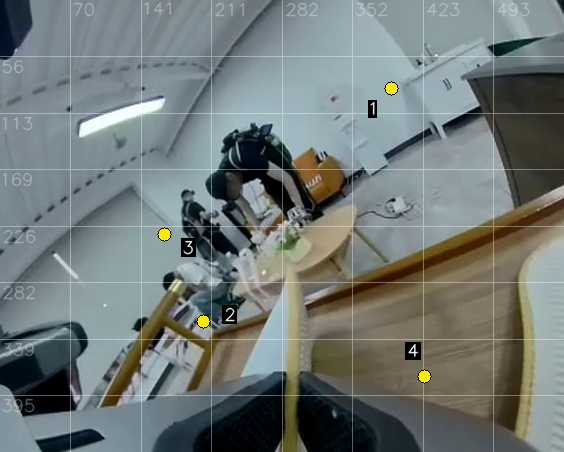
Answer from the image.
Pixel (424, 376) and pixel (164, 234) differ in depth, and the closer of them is pixel (424, 376).
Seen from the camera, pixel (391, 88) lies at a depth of 2.3 meters.
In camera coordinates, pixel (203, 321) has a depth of 2.1 meters.
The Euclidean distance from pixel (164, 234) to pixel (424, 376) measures 4.1 meters.
